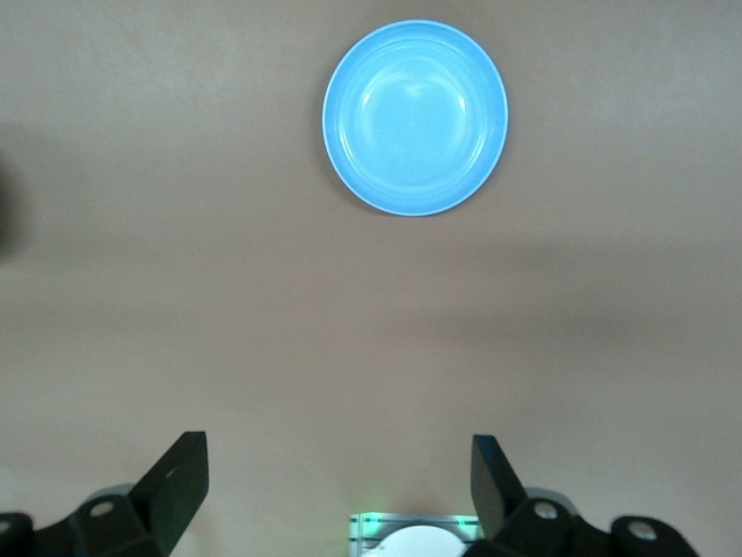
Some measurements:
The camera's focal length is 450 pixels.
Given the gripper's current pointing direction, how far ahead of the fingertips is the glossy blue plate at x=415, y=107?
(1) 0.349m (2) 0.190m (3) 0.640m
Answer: 1
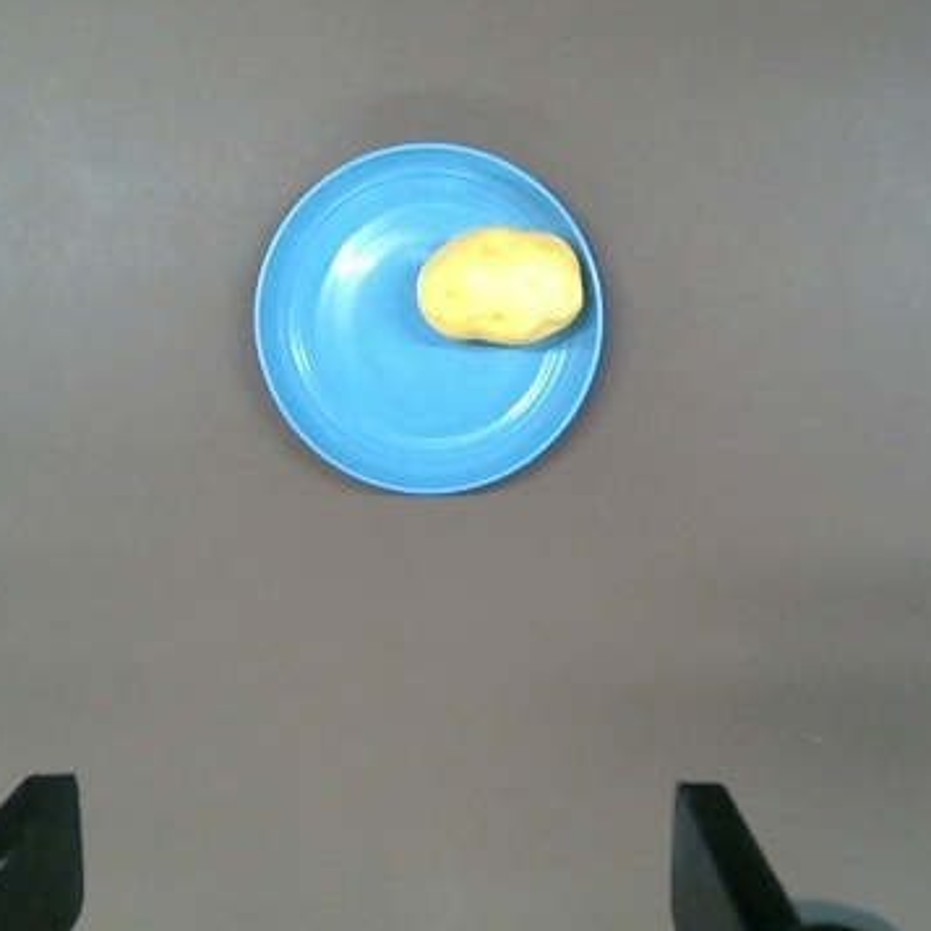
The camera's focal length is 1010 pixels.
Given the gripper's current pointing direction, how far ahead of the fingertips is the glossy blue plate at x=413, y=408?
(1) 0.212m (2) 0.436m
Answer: 2
